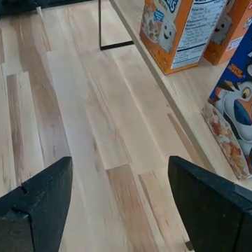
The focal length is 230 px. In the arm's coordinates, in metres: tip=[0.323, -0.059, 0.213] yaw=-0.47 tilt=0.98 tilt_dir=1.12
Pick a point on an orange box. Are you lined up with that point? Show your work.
Orange box: at (177, 31)
Spot straight below the gripper: (112, 241)
Gap right in the image ≈ 0.057 m
Gap up in the image ≈ 0.141 m
Image right, in the arm's axes = (cos(yaw), sin(yaw)) = (cos(-0.47), sin(-0.47)) = (0.892, -0.453)
Image up, in the arm's axes = (-sin(yaw), cos(yaw)) = (0.453, 0.892)
Move = gap right × image right + gap up × image up = 0.057 × (0.892, -0.453) + 0.141 × (0.453, 0.892) = (0.115, 0.100) m
New position = tip + move = (0.323, -0.059) + (0.115, 0.100) = (0.438, 0.041) m
Distance to move = √(0.115² + 0.100²) = 0.152 m
Lined up (within 0.02 m)? 0.152 ≥ 0.02, so no
